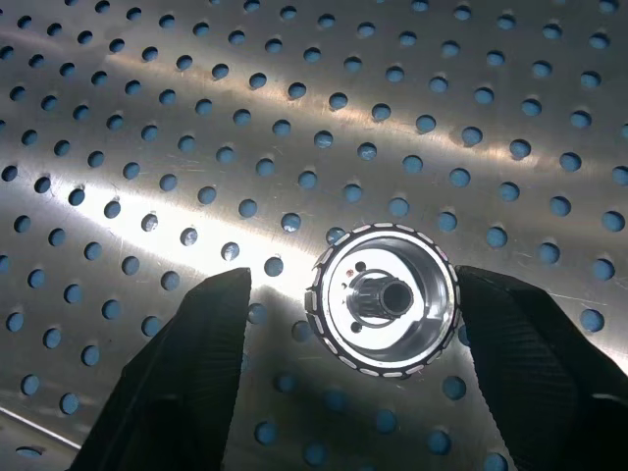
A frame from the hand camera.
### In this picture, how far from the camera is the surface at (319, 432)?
Somewhere near 4.7 in.

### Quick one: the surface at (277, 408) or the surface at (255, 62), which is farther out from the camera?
That's the surface at (255, 62).

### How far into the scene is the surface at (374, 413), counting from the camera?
Around 4.7 in.

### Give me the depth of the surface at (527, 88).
About 5.6 in.

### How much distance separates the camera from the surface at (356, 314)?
4.0 in from the camera.

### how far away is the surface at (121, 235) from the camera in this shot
Somewhere near 5.5 in.

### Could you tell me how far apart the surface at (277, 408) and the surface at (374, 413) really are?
Just about 1.2 in.

